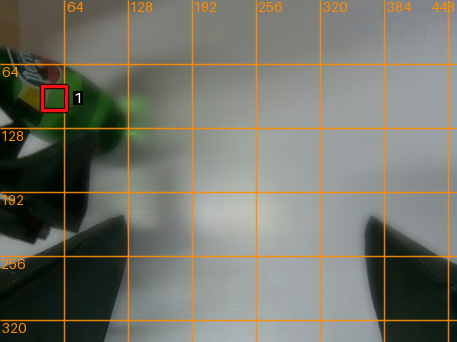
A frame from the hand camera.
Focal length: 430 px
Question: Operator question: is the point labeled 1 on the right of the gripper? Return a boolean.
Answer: False

